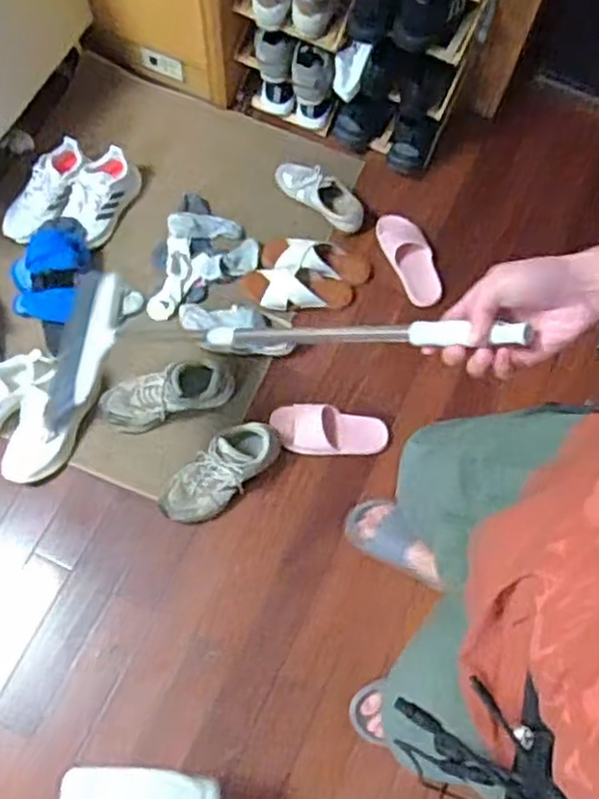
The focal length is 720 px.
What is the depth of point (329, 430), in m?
1.54
